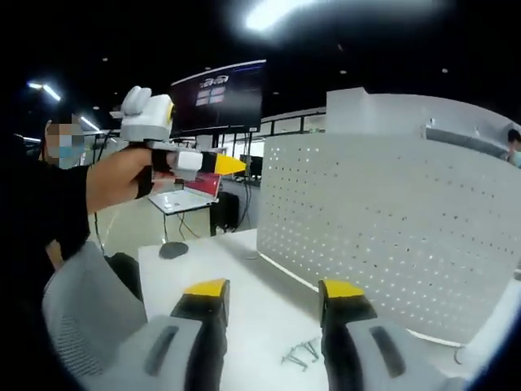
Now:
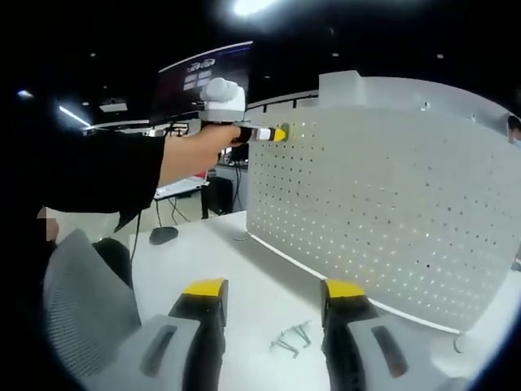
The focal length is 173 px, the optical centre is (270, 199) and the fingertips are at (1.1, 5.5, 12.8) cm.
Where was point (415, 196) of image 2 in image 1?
[419, 221]
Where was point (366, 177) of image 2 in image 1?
[370, 201]
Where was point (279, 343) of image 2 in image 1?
[289, 358]
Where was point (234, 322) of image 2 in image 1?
[243, 334]
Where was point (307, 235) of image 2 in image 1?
[317, 256]
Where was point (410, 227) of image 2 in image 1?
[414, 250]
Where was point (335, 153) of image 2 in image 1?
[340, 177]
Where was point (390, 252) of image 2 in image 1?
[395, 273]
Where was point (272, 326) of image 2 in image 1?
[281, 341]
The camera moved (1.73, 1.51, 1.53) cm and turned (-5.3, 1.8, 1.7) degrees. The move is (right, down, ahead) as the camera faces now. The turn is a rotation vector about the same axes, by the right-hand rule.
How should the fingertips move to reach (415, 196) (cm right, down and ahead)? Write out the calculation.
Match in image 1: (419, 221)
Lens distortion: too large to triangulate
Depth ~ 20.1 cm
Right of the camera ~ 23.0 cm
Down from the camera ~ -0.4 cm
From the fingertips = (right, down, depth) - fingertips = (23.0, -0.4, 20.1) - (1.1, 5.5, 12.8) = (21.9, -5.9, 7.3) cm
Is that point where the fingertips would close? no
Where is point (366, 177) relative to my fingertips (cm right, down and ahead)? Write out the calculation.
Match in image 1: (370, 201)
Lens distortion: too large to triangulate
Depth ~ 26.3 cm
Right of the camera ~ 16.6 cm
Down from the camera ~ -3.7 cm
From the fingertips = (right, down, depth) - fingertips = (16.6, -3.7, 26.3) - (1.1, 5.5, 12.8) = (15.5, -9.2, 13.5) cm
Is that point where the fingertips would close? no
